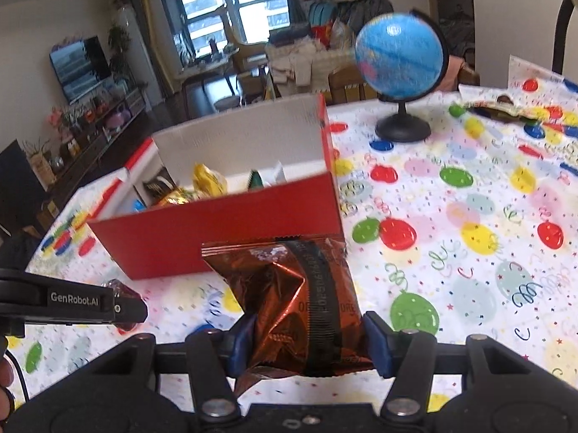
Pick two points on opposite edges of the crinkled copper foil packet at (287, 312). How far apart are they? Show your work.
Real span ≈ 6.0 cm
Edge pixels: (273, 241), (300, 375)
Apparent span = √((300 − 273)² + (375 − 241)²) = 137 px
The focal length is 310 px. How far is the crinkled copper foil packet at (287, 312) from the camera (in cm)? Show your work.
Depth = focal length × real span ÷ apparent span = 310 × 6.0 ÷ 137 = 13.6 cm
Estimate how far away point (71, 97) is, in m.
2.47
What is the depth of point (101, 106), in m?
2.87
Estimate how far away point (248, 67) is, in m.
3.97
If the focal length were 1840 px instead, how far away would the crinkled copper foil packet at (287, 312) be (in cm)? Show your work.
Depth = focal length × real span ÷ apparent span = 1840 × 6.0 ÷ 137 = 80.6 cm
